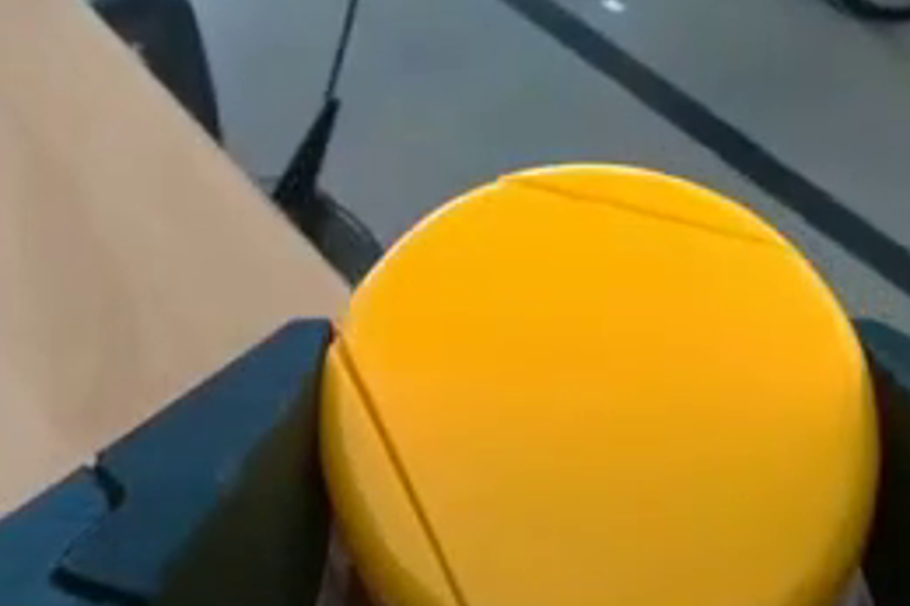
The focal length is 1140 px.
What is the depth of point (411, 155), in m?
1.74
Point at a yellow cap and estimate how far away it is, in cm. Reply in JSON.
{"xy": [603, 429], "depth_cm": 8.7}
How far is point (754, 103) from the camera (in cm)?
183.7
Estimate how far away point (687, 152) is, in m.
1.75
